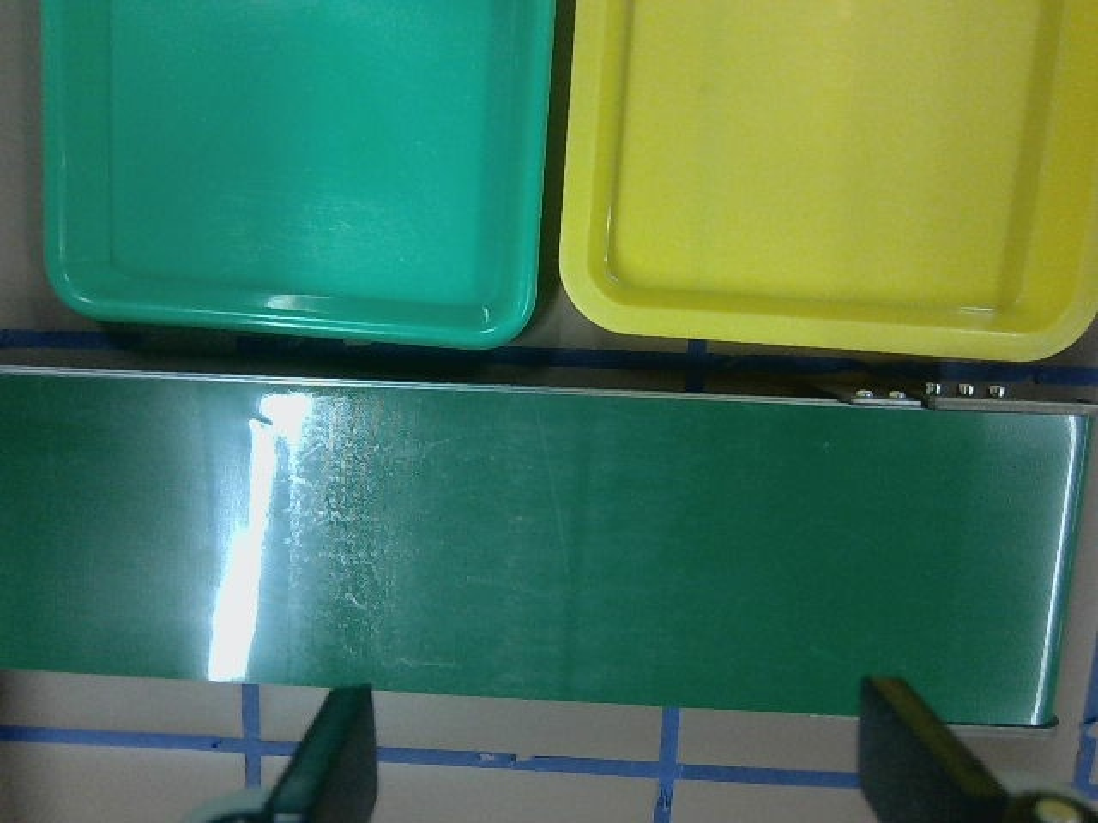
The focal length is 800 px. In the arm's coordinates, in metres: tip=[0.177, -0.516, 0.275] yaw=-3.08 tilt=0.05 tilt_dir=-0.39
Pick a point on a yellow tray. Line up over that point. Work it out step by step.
Yellow tray: at (810, 172)
Spot straight below the gripper: (599, 494)
Error right in the image ~ 0.111 m
Error up in the image ~ 0.154 m
Image right, in the arm's axes = (cos(yaw), sin(yaw)) = (cos(-3.08), sin(-3.08)) = (-0.998, -0.062)
Image up, in the arm's axes = (-sin(yaw), cos(yaw)) = (0.062, -0.998)
Move = error right * image right + error up * image up = 0.111 * (-0.998, -0.062) + 0.154 * (0.062, -0.998) = (-0.101, -0.161) m
Goal = tip + move = (0.177, -0.516) + (-0.101, -0.161) = (0.076, -0.677) m
Length of the move = sqrt((-0.101)**2 + (-0.161)**2) = 0.190 m
Lined up to begin with (within 0.02 m)? 0.190 >= 0.02, so no
